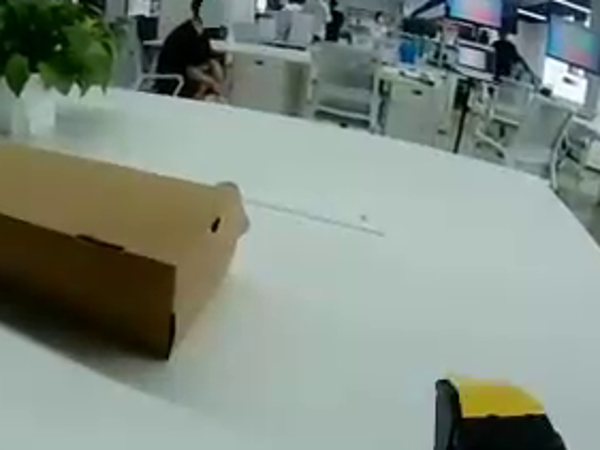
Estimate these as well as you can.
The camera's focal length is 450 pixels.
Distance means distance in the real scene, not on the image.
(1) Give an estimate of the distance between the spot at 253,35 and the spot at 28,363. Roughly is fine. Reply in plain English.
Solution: The distance is about 572 centimetres.
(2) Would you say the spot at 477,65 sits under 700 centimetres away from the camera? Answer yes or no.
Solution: yes
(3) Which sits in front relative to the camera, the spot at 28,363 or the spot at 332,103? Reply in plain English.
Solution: That would be the spot at 28,363.
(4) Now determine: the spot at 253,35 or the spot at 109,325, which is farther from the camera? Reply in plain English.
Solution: The spot at 253,35 is farther.
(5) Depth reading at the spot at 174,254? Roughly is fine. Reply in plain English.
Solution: Maybe 30 centimetres.
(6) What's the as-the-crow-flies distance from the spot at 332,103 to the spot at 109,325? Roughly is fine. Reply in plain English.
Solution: Around 311 centimetres, point to point.
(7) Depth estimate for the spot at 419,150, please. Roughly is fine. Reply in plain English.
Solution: 111 centimetres, roughly.
